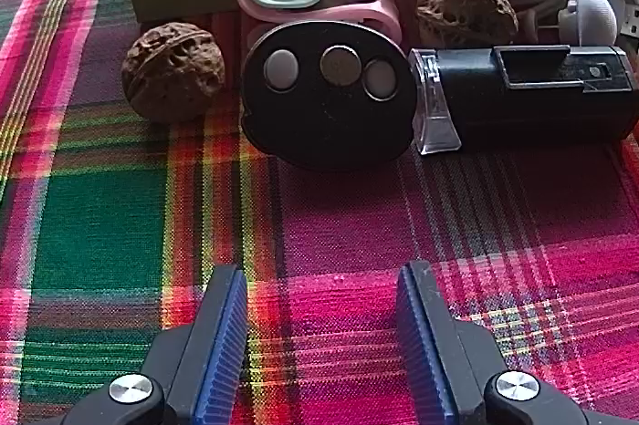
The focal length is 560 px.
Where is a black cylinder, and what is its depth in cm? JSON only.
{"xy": [530, 94], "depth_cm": 13.8}
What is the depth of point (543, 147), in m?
0.149
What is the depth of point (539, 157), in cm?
15.1
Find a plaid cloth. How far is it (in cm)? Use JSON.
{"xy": [47, 249], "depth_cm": 13.6}
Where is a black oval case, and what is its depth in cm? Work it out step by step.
Pixel: (325, 94)
Edge pixels: (241, 93), (416, 93)
Size in pixels = 416 - 241 = 175 px
Physical size ≈ 4.5 cm
Distance from the camera = focal length · physical size / size in pixels = 560 · 4.5 / 175 = 14.4 cm
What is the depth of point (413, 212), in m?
0.141
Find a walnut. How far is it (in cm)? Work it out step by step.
Pixel: (174, 71)
Edge pixels: (122, 79), (225, 66)
Size in pixels = √((225 - 122)² + (79 - 66)²) = 104 px
Physical size ≈ 2.9 cm
Distance from the camera = focal length · physical size / size in pixels = 560 · 2.9 / 104 = 15.6 cm
